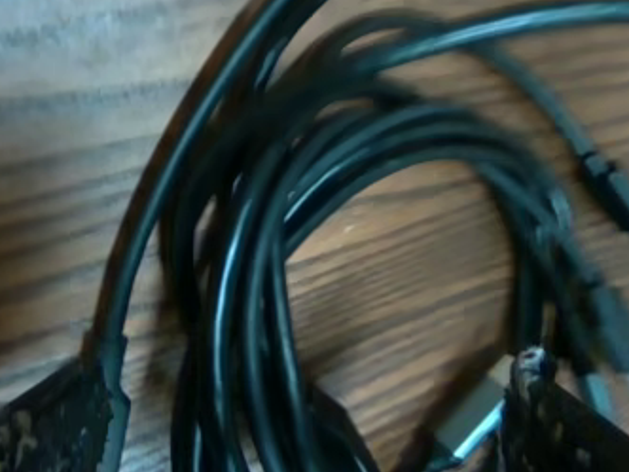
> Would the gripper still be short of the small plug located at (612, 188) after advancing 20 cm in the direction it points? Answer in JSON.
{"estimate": false}
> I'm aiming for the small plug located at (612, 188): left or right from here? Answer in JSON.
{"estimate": "right"}
